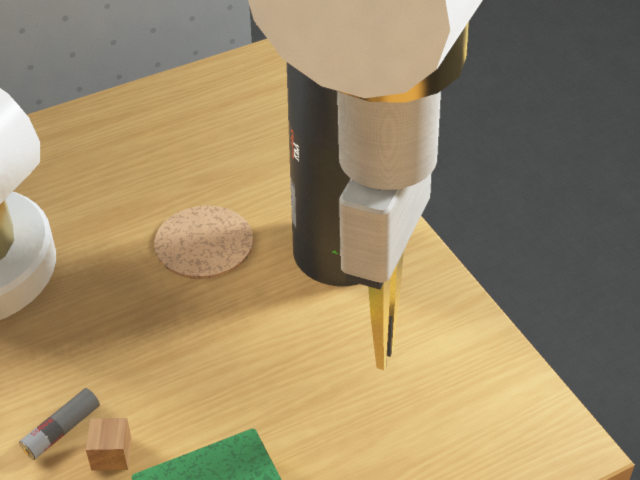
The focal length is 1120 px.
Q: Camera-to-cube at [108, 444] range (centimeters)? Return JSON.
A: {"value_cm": 82.4}
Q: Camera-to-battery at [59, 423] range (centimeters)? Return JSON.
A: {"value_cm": 85.0}
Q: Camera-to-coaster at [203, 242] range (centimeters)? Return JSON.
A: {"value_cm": 100.1}
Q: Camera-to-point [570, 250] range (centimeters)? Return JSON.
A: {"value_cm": 215.6}
